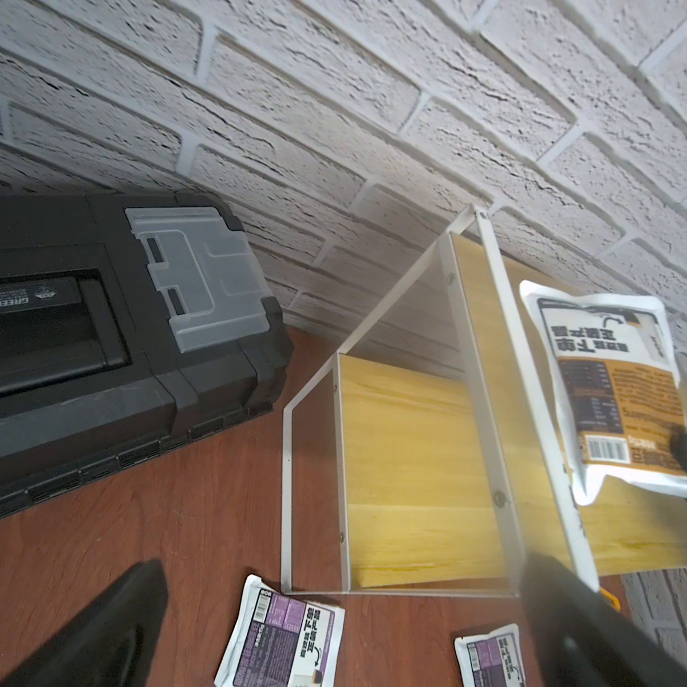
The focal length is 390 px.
For alignment with the black plastic toolbox at pixel <13, 358>, the direction of travel is left.
From the lens, the black plastic toolbox at pixel <13, 358> is about 24.8cm away.
